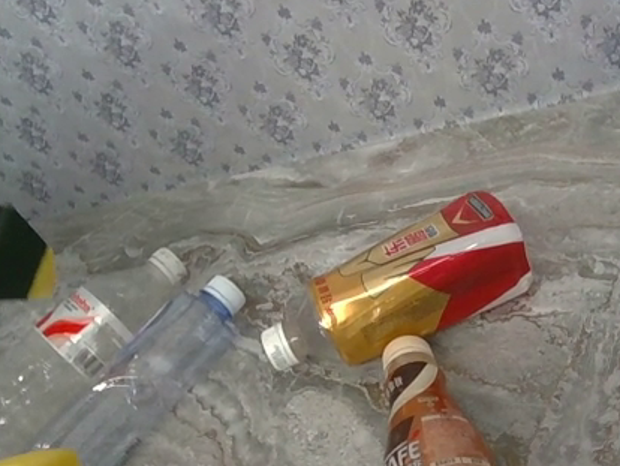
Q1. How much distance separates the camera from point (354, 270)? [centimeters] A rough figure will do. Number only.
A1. 38

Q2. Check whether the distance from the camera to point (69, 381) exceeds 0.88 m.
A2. nope

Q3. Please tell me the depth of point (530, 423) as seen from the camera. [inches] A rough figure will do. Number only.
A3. 13

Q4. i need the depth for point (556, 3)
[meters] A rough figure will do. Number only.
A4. 0.50

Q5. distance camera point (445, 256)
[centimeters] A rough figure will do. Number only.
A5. 36

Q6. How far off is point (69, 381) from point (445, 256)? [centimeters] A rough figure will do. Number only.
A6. 34

